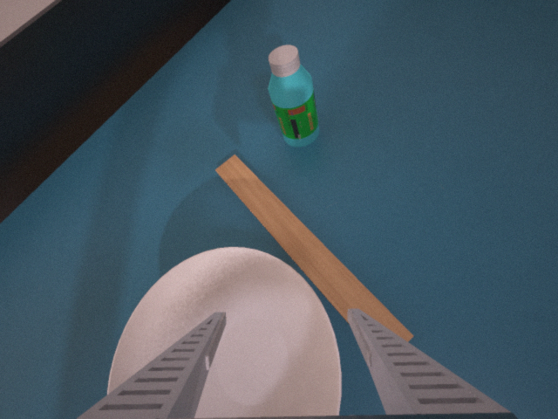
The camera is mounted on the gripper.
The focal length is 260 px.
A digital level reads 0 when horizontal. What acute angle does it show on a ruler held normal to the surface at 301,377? approximately 52°
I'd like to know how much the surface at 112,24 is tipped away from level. approximately 90°
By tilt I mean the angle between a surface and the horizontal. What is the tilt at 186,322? approximately 51°
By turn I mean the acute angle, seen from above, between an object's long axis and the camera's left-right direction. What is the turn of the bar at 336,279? approximately 52°
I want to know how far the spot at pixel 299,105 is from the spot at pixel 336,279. approximately 186 millimetres
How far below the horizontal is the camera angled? approximately 60°
